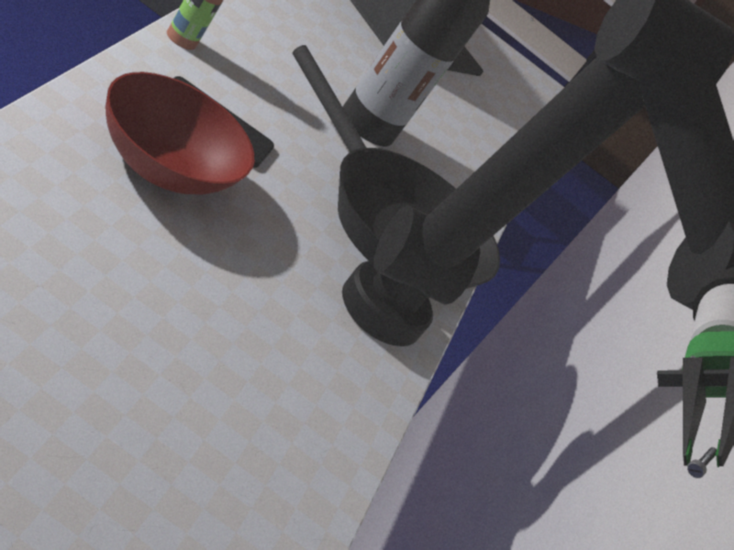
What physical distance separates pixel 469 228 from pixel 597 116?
7.99 inches

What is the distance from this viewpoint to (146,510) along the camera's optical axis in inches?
38.27

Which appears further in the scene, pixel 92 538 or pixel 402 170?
pixel 402 170

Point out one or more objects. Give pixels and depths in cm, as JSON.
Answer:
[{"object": "bowl", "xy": [176, 134], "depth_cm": 136.7}]

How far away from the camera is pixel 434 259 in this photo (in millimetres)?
1265

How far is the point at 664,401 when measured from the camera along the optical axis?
1223 millimetres

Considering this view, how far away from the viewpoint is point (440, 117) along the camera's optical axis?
182.5 cm

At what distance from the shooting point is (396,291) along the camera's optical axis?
130.4 centimetres

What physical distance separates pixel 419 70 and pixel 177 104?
36.0 centimetres

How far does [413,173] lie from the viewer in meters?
1.574

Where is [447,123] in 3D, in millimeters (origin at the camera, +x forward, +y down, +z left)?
(1824, -234, -124)

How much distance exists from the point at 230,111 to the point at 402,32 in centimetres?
26.2

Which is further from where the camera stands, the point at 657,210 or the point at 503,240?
the point at 503,240

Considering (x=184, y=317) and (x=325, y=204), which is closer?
(x=184, y=317)

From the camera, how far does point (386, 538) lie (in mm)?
2024

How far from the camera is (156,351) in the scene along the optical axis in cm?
111.1

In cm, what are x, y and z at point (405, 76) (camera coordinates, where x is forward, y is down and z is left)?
(157.8, -26.4, -5.1)

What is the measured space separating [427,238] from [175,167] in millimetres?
300
